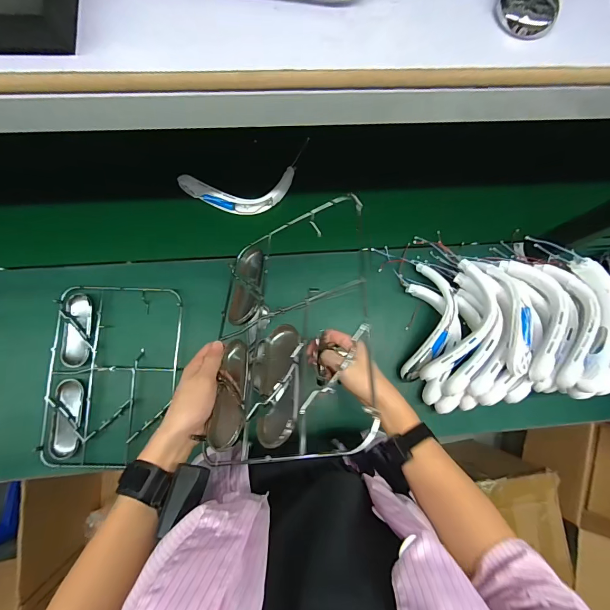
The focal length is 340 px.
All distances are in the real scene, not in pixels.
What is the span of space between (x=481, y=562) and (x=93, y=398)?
66.0 cm

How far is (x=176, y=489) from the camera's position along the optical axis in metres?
0.357

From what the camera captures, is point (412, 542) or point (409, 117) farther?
point (409, 117)

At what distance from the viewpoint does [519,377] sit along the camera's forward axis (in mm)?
598

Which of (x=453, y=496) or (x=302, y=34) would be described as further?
(x=453, y=496)

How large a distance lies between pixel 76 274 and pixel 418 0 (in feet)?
3.103

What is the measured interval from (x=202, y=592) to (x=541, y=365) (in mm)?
611

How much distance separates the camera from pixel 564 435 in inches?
46.75

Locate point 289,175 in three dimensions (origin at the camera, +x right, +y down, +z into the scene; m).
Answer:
(-0.033, -0.275, 0.723)

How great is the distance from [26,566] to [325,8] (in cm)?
128.9

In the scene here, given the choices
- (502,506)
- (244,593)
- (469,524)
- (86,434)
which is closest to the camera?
(244,593)

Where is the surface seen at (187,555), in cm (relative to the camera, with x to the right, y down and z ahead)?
(-7.4, 15.9, 21.5)

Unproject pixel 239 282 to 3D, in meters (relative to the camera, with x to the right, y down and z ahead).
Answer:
(-0.102, -0.035, 0.529)

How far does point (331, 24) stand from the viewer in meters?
0.277

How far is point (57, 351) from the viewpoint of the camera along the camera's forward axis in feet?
2.098

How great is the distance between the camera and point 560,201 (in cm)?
67.1

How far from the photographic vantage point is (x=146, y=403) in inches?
26.66

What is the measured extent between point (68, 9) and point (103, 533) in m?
0.453

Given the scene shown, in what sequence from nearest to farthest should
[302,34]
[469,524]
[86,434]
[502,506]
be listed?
1. [302,34]
2. [469,524]
3. [86,434]
4. [502,506]

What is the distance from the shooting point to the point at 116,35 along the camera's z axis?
0.860 ft

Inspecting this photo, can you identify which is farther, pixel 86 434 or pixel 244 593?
pixel 86 434

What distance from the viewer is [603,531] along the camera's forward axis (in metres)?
1.581

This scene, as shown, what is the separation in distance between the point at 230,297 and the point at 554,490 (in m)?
1.184
